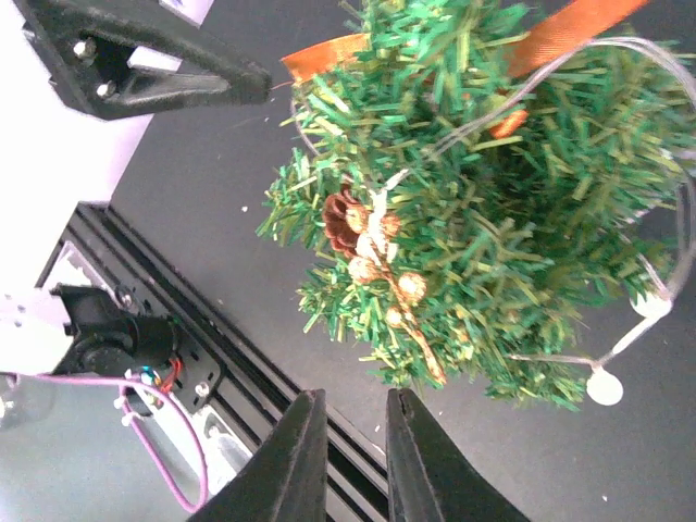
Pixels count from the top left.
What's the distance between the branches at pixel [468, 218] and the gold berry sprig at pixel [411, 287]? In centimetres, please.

Straight line: 3.2 centimetres.

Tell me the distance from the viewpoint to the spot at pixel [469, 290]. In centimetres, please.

Roughly 13.3 centimetres.

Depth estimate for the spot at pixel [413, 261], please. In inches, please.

Roughly 5.6 inches.

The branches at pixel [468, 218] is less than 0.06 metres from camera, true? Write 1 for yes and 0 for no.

0

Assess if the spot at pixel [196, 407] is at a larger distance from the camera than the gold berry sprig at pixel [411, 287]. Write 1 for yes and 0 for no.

1

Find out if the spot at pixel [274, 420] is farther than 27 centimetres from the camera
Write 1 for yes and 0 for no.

1

